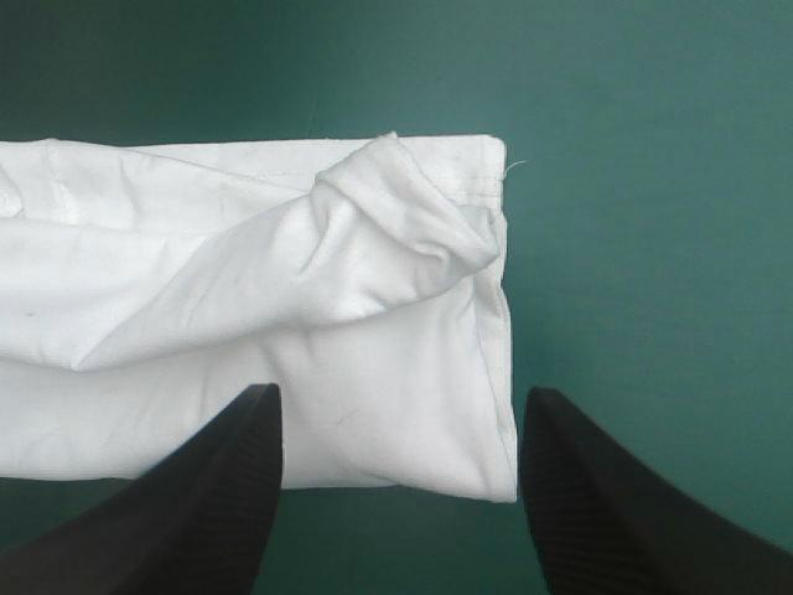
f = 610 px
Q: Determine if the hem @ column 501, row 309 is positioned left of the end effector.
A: no
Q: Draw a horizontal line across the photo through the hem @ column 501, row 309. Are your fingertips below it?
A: yes
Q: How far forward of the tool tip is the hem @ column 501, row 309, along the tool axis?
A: 0.102 m
